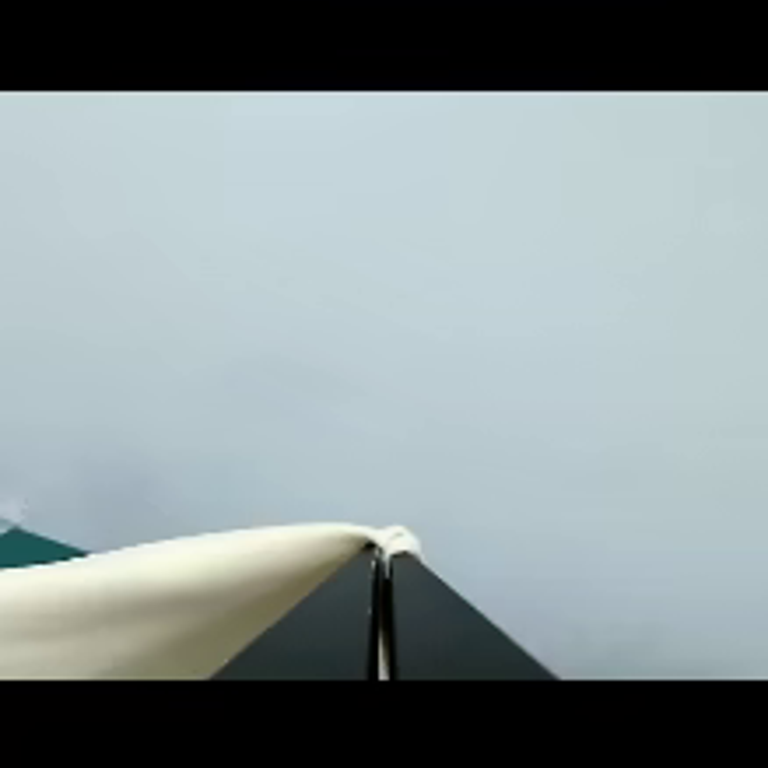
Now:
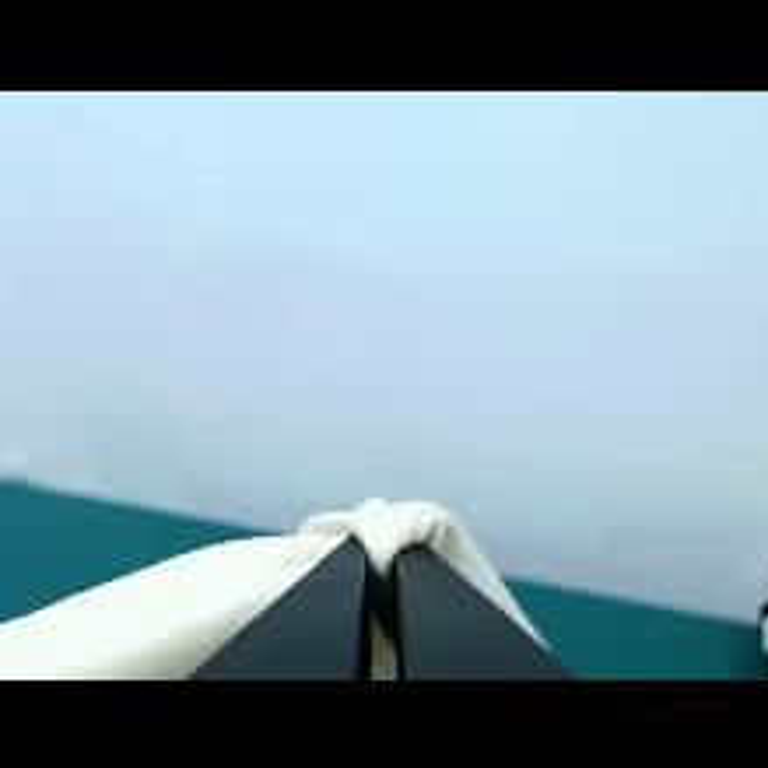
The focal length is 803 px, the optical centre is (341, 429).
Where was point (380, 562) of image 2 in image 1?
moved
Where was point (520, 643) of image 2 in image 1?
on the gripper
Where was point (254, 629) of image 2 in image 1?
on the gripper
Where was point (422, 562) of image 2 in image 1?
on the gripper
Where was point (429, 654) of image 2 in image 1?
on the gripper
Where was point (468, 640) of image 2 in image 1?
on the gripper
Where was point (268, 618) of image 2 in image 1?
on the gripper
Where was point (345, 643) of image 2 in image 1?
on the gripper
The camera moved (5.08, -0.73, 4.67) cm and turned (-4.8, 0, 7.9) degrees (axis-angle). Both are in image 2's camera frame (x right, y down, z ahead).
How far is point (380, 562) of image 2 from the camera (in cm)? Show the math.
Match in image 1: it moved, so can't triangulate
Depth by eye ≈ 14.7 cm
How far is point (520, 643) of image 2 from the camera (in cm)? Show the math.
Match in image 1: it moves with the camera, so can't triangulate
Depth by eye ≈ 11.1 cm
